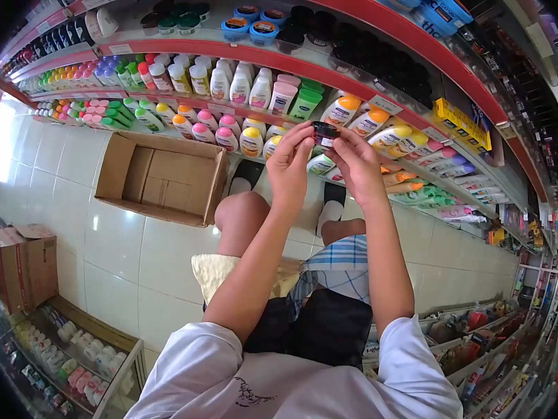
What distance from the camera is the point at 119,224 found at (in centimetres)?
193.2

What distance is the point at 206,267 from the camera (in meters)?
0.389

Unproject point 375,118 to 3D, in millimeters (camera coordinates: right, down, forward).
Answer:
(236, -225, 452)

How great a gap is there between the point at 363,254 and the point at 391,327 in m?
0.169

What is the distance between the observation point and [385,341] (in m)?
0.289

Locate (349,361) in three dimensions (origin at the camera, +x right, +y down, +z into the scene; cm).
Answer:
(15.2, 33.3, 36.4)

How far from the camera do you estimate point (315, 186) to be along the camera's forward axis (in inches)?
40.10

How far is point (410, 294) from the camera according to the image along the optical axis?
323 mm

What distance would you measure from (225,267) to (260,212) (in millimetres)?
121

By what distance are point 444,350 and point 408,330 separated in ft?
3.088

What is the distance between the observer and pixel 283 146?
0.324 m

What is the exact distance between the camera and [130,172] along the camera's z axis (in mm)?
791

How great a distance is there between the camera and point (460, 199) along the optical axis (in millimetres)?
771

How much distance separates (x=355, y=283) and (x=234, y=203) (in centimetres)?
30.4

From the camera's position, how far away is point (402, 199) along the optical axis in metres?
0.912

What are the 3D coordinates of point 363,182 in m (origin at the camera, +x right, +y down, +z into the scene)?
(0.131, -0.041, 0.313)

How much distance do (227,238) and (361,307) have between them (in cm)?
32.3
